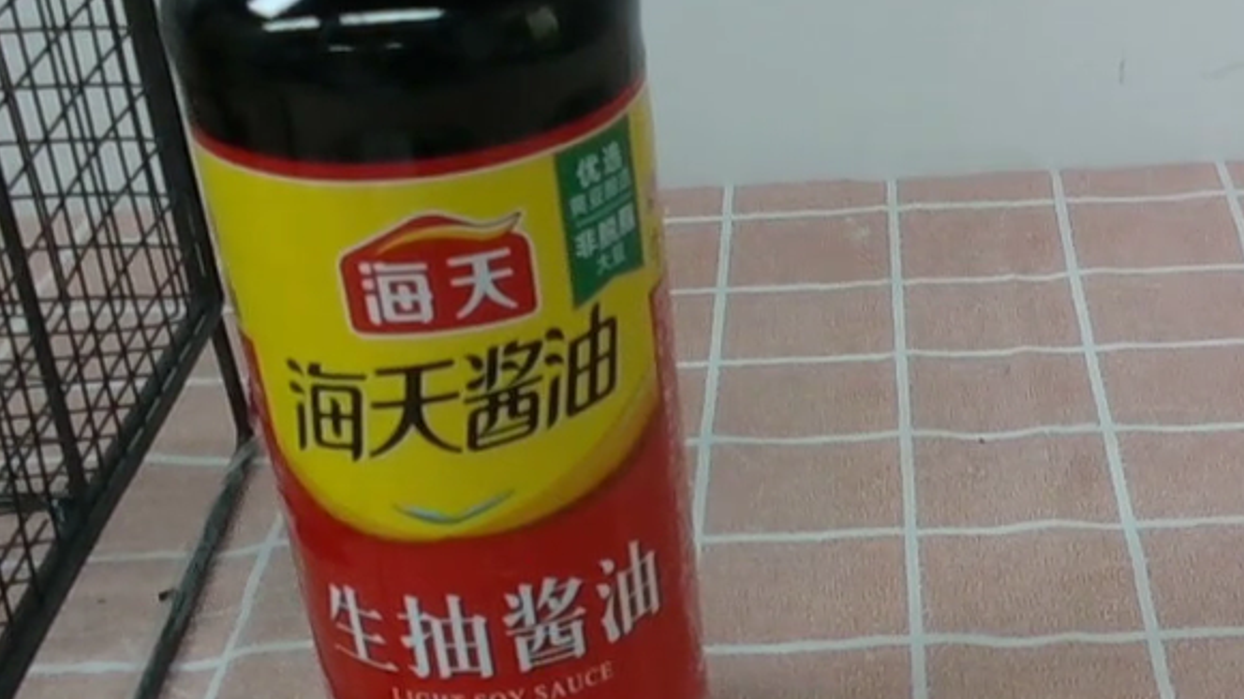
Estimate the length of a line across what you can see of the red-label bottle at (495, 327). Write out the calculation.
Physical size: about 5.5 cm
Opposite edges: (243, 354), (665, 309)
Size in the image = sqrt((665 - 243)^2 + (354 - 309)^2) = 424 px
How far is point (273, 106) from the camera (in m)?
0.227
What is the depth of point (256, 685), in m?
0.396
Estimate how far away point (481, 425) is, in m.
0.251
